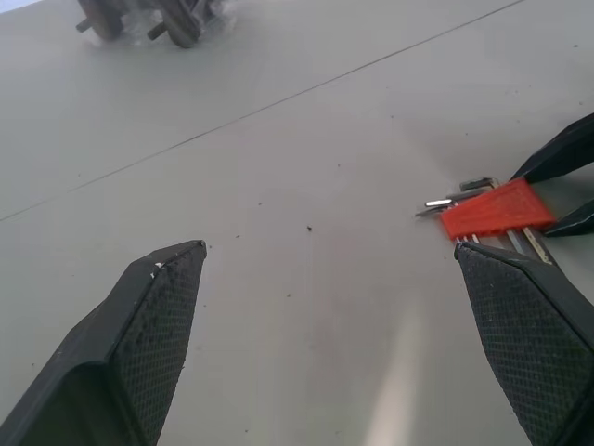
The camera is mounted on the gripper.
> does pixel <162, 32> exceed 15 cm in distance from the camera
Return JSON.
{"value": true}
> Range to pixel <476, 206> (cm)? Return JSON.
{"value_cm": 18.8}
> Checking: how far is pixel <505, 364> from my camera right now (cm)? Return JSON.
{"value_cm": 7.8}
